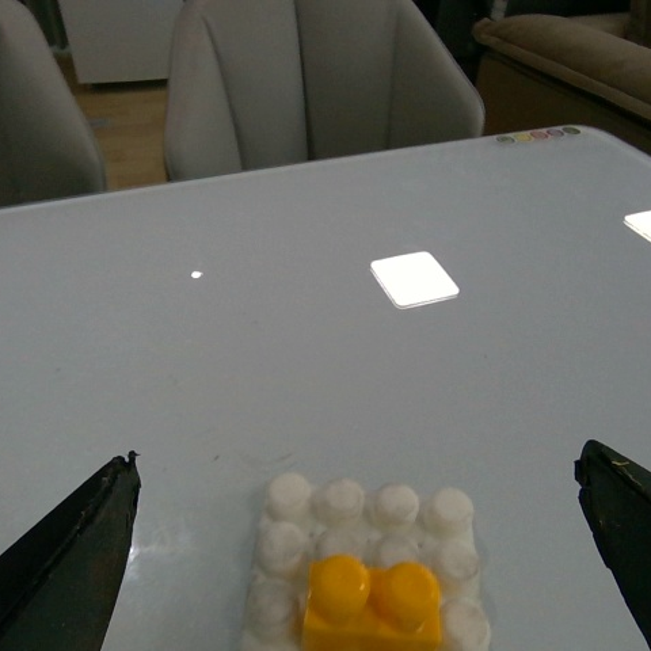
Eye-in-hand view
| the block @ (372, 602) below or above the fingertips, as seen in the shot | below |
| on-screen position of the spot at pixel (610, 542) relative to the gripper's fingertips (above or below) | below |
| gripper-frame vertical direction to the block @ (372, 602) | down |
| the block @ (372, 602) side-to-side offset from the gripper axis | 1in to the right |
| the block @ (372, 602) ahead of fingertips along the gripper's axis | 3in |
